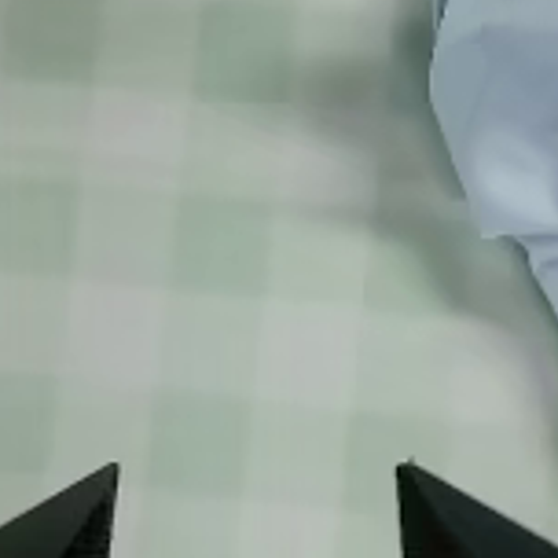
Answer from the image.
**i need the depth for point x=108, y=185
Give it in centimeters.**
35.1 cm

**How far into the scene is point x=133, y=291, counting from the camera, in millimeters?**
345 mm

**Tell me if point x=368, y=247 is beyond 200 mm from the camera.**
yes

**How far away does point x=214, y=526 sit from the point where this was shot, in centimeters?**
33.3 cm

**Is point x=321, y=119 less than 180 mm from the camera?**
no

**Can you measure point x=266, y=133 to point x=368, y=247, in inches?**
2.5 in

